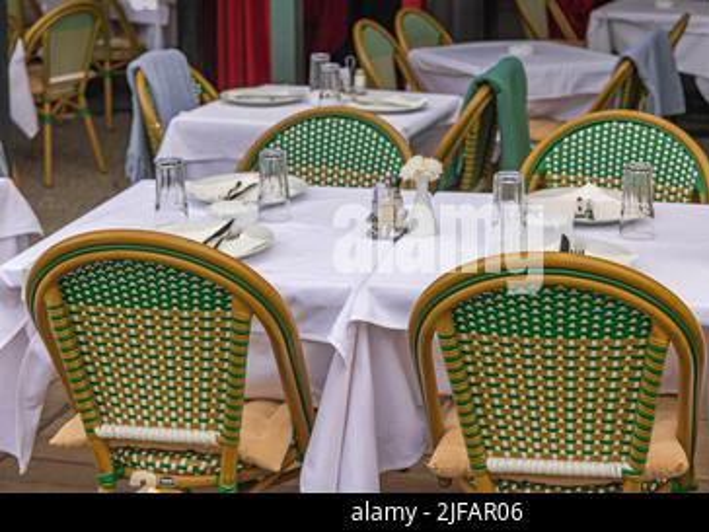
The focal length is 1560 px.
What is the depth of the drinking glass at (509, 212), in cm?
310.7
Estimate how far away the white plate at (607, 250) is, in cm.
294.7
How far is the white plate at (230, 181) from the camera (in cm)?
350.4
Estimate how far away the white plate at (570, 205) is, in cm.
330.4
